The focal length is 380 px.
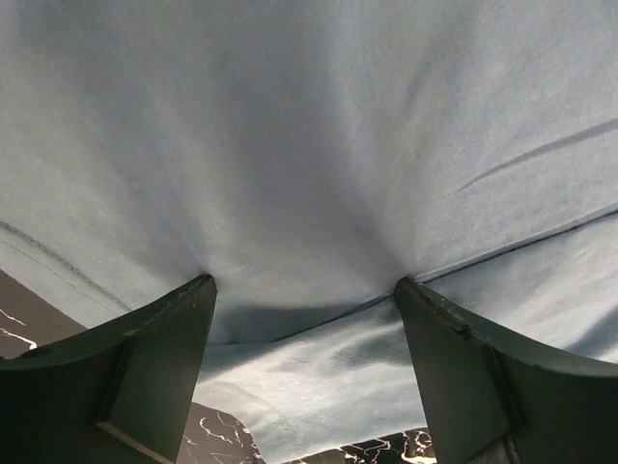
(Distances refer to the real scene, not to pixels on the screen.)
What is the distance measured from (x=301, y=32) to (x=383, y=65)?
2.1 centimetres

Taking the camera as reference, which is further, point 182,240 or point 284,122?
point 182,240

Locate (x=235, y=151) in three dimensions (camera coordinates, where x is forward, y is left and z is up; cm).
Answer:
(10.8, 2.2, 2.4)

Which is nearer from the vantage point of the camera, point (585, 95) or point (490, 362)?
point (490, 362)

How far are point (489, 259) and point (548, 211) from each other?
0.083 ft

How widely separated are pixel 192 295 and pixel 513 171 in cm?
10.7

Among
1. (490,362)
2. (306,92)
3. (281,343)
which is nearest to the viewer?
(490,362)

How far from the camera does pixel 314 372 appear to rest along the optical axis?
0.172m

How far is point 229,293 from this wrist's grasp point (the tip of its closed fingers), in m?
0.031

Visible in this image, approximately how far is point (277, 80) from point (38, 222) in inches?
3.67

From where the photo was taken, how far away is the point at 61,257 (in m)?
0.134

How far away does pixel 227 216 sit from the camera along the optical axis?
0.403ft

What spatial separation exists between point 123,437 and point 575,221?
0.145 meters

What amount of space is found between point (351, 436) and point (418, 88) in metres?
0.192

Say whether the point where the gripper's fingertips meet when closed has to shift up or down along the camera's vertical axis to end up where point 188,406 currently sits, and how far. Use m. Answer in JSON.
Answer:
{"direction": "down", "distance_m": 0.036}

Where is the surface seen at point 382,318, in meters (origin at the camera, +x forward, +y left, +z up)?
(0.153, -0.029, -0.034)

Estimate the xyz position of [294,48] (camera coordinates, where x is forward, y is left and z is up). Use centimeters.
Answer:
(8.9, 0.4, 4.4)

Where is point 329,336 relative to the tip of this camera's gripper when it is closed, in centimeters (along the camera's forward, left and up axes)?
(1.0, -1.0, -2.4)

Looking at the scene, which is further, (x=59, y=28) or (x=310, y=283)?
(x=310, y=283)

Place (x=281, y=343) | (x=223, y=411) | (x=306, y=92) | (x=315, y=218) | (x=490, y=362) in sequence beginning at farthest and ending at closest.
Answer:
(x=223, y=411), (x=281, y=343), (x=315, y=218), (x=306, y=92), (x=490, y=362)

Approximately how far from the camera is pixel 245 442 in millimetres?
252

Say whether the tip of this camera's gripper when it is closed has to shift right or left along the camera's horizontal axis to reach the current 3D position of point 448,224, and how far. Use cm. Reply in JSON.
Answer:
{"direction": "right", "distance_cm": 4.8}

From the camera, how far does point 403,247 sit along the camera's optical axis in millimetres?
131

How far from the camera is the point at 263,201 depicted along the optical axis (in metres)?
0.119

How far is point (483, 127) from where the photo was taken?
102 mm

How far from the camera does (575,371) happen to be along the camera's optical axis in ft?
0.191

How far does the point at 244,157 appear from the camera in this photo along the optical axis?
10.9 centimetres
